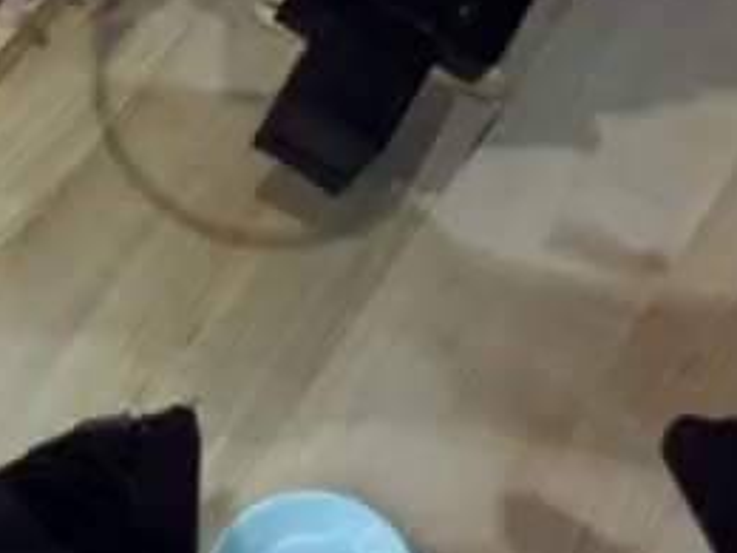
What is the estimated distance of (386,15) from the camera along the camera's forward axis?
0.34 m

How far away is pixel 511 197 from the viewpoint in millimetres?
436

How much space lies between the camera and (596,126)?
0.45 metres

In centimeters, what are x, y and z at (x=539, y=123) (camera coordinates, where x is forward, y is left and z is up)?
(44.9, -6.8, 6.2)

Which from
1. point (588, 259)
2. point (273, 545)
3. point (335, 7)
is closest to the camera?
point (335, 7)

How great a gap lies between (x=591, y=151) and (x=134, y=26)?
7.99 inches

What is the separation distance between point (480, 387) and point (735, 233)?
0.12 metres

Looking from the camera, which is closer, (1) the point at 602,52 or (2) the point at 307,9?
(2) the point at 307,9

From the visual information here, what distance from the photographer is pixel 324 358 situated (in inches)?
16.05

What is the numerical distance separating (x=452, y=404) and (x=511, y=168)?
103mm

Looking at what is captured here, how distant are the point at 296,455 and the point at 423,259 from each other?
0.311 feet

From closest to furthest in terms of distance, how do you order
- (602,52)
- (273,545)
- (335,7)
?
(335,7) < (273,545) < (602,52)

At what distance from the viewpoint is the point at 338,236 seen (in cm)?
42.7

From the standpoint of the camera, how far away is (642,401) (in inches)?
16.00

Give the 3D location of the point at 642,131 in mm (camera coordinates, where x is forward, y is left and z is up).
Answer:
(449, -108, 57)

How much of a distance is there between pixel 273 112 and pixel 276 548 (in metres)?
0.16

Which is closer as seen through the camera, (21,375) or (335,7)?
(335,7)

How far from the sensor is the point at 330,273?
42.1cm

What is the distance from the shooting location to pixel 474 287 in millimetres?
421

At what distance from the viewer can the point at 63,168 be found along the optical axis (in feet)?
1.43

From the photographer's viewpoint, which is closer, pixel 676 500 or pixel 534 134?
pixel 676 500

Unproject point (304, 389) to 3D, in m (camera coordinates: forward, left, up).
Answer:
(0.403, 0.025, -0.044)

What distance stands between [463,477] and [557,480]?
1.33 inches
